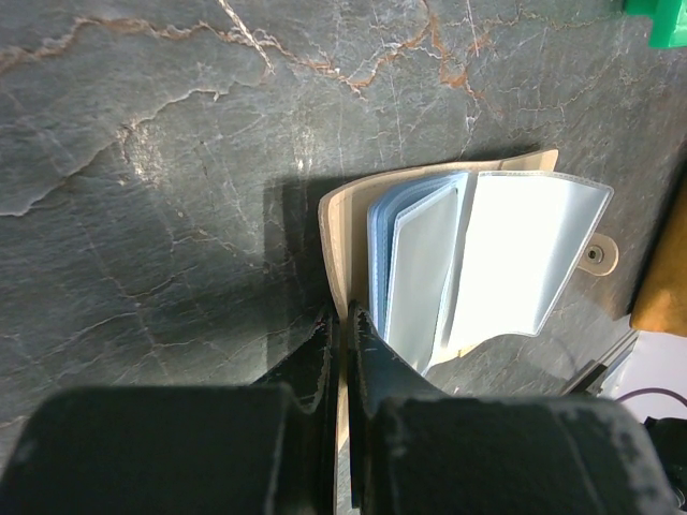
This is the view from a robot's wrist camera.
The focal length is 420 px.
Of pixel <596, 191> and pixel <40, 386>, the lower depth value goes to pixel <40, 386>.
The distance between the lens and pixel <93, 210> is 4 inches.
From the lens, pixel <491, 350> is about 11 inches away.
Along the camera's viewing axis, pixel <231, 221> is 4 inches out.
